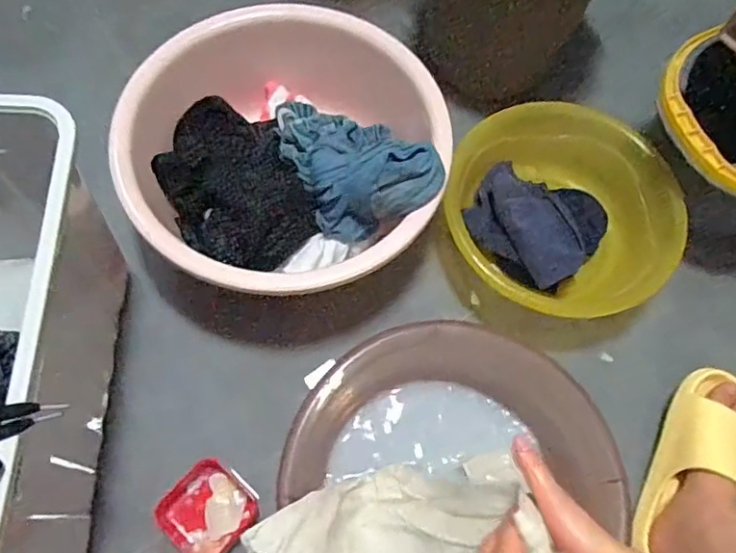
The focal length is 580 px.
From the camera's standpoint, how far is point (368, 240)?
0.722 meters

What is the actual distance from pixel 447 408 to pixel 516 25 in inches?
22.63

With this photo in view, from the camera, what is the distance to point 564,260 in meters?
0.754

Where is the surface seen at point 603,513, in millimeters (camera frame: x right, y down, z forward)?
(249, 249, 612)

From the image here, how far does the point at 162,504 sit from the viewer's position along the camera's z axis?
654 millimetres

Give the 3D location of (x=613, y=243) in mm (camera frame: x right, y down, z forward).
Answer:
(318, -43, 753)

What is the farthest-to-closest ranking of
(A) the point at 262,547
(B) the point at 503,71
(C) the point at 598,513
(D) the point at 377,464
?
(B) the point at 503,71
(D) the point at 377,464
(C) the point at 598,513
(A) the point at 262,547

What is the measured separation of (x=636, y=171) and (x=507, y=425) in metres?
0.367

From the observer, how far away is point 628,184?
2.481 feet

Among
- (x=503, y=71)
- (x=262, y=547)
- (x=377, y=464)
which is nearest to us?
(x=262, y=547)

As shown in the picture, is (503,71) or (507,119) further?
(503,71)

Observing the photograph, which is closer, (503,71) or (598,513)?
(598,513)

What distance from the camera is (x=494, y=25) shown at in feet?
2.925

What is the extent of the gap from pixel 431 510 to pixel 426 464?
13.4 cm

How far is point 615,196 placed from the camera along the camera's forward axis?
2.528ft

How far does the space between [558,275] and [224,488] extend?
19.19 inches

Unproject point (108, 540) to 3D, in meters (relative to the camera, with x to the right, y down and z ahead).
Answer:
(-0.282, 0.287, 0.630)

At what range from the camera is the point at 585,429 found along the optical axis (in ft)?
2.048

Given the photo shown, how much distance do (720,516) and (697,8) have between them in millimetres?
844

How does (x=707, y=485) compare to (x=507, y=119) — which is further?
(x=507, y=119)

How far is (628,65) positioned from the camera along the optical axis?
1.159 m

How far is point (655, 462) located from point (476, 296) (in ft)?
0.948

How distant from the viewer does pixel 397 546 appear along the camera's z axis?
0.549 m
